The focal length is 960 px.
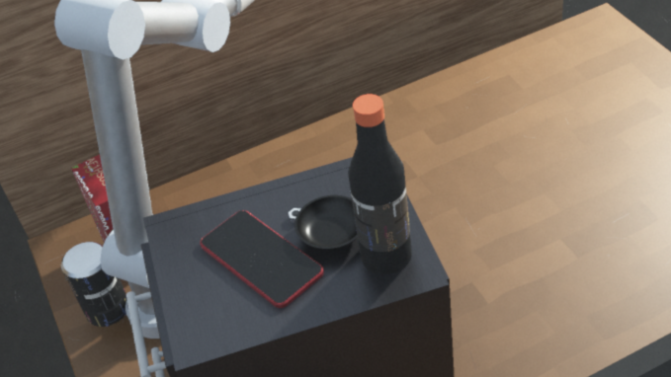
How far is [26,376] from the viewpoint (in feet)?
7.58

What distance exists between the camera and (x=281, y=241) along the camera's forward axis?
3.723 feet

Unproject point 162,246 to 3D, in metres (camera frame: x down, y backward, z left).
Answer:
(0.070, -1.163, 0.208)

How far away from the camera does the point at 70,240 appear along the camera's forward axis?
1.55m

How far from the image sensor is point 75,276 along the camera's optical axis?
52.47 inches

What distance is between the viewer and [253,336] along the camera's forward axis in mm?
1053

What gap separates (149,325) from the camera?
4.484ft

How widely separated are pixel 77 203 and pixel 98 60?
2.218 feet

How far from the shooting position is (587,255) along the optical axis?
55.26 inches

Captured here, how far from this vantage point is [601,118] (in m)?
1.60

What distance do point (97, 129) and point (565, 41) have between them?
93.4cm

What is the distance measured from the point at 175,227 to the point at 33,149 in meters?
0.57

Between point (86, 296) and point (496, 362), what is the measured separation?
57.9 centimetres

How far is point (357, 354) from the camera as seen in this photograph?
111.0 cm

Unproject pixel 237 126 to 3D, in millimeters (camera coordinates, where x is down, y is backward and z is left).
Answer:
(-116, -1810, 184)

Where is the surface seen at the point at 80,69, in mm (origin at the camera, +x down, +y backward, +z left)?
(-195, -1585, 418)

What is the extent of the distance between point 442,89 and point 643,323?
23.05 inches

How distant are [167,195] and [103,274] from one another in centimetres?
27.3
